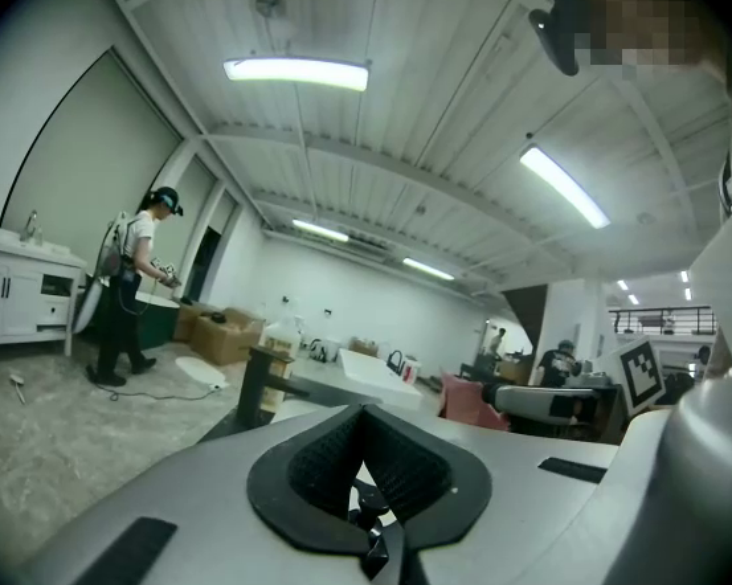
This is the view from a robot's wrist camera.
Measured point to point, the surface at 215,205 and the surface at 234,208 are 2.5 feet apart.
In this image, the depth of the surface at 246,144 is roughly 7.4 feet.
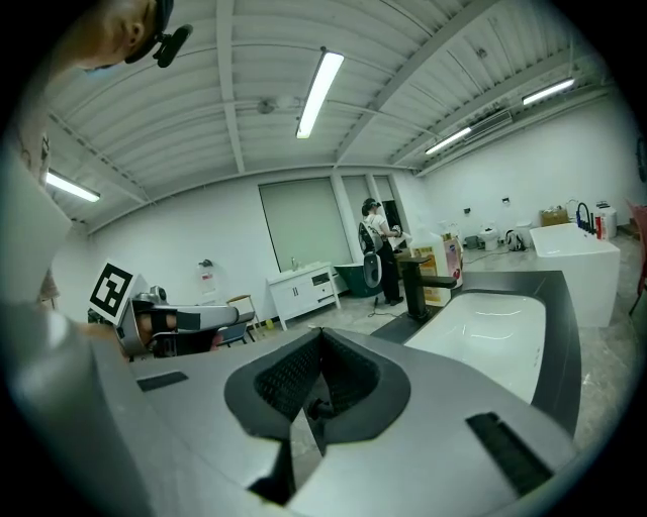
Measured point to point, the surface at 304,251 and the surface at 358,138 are 7.6 feet apart.
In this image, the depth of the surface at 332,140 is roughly 8.1 feet.
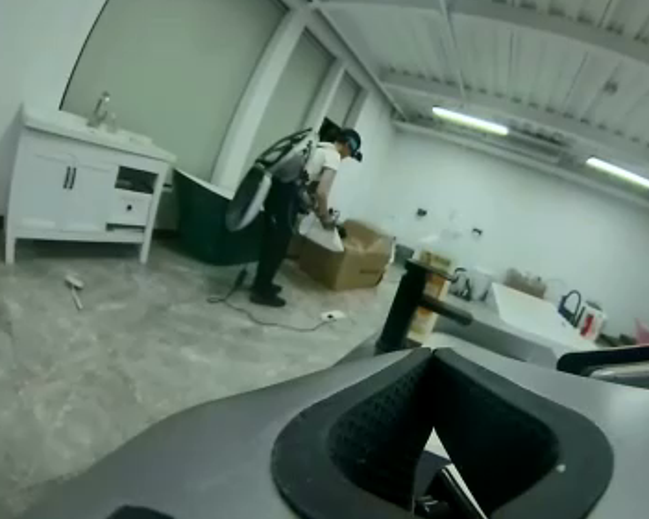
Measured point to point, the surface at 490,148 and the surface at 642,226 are 9.6 feet apart.
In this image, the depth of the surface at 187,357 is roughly 4.8 feet.
